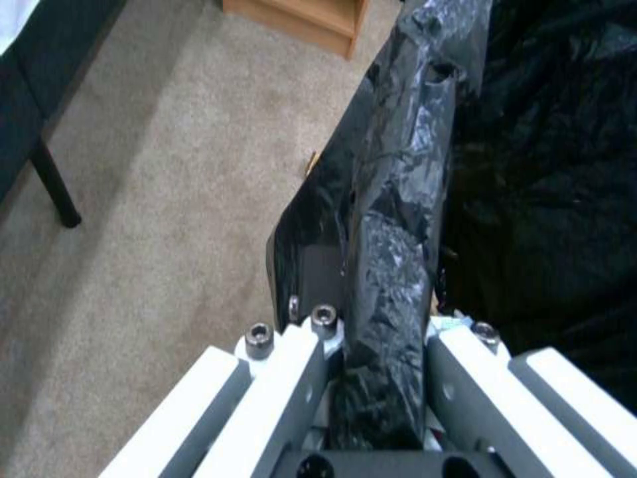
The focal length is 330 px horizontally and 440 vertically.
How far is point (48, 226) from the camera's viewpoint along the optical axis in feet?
1.819

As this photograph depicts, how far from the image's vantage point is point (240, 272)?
62.5cm

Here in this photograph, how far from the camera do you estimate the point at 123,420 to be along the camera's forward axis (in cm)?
48.1

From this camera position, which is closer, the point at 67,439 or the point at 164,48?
the point at 67,439

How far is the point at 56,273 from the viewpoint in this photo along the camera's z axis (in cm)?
53.2

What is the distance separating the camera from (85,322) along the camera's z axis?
51.8 centimetres

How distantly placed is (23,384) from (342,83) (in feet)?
2.765

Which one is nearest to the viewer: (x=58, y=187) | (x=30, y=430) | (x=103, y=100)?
(x=30, y=430)

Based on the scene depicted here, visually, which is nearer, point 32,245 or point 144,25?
point 32,245

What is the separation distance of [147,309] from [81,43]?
0.319 m

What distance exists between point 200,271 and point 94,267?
6.78 inches

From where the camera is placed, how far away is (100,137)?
644 mm

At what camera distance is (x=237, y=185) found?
69.9cm

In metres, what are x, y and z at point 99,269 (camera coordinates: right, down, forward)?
(-0.377, 0.044, 0.553)

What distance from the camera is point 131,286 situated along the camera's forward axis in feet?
1.830

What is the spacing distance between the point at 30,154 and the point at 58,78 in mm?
85

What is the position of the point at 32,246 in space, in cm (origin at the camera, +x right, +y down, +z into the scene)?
(-47.8, 1.4, 53.5)

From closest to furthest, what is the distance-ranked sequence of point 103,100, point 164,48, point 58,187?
point 58,187, point 103,100, point 164,48

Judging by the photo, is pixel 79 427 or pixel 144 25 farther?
pixel 144 25

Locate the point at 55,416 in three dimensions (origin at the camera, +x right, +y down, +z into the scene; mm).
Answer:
(-379, 195, 461)

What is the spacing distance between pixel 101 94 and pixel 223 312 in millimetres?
446

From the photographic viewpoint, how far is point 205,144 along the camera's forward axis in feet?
2.350

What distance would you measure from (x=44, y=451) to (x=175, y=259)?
0.891 ft
